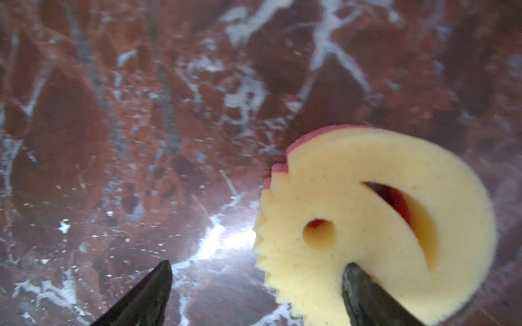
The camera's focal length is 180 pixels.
how far is the smiley sponge away from the gripper tips
Measure in inches. Roughly is fine.
4 in
